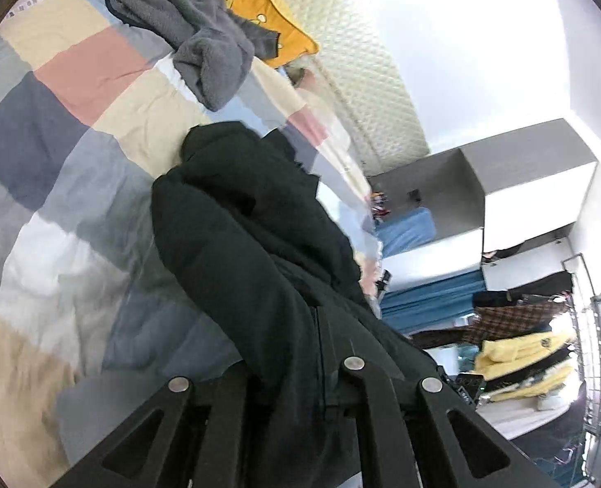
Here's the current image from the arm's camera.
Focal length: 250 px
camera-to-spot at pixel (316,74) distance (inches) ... 42.8
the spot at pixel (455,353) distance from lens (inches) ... 67.2
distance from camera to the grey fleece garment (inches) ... 15.8
